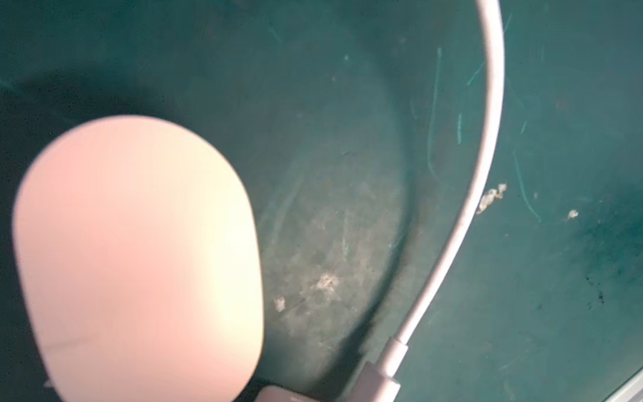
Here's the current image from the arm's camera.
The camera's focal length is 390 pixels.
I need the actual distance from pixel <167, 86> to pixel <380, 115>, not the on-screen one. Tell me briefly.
approx 2.1 in
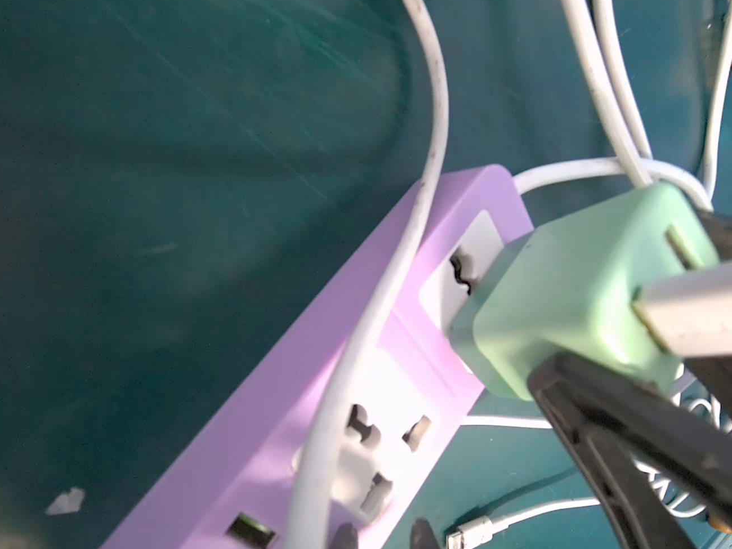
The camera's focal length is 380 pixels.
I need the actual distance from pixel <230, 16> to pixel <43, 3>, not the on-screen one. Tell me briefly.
approx 1.4 in
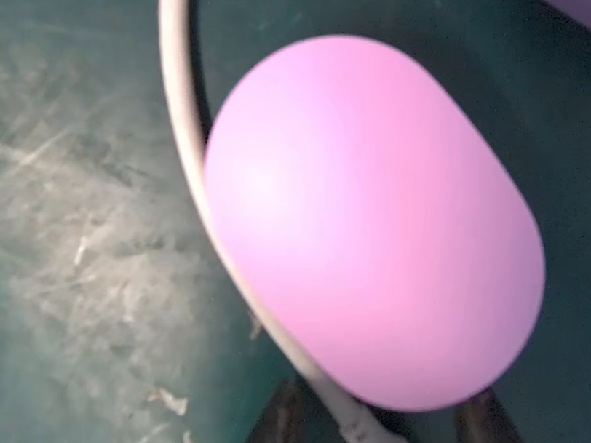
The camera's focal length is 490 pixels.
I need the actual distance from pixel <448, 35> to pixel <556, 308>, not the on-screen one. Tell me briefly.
approx 2.4 in
